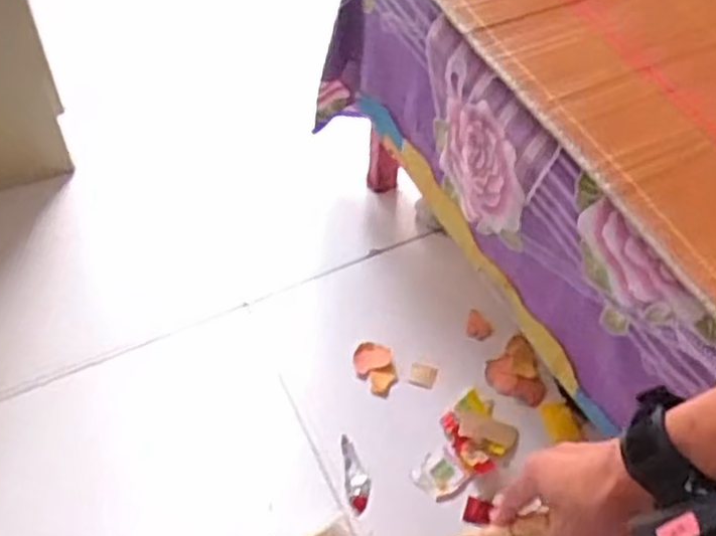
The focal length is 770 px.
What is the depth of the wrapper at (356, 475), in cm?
116.1
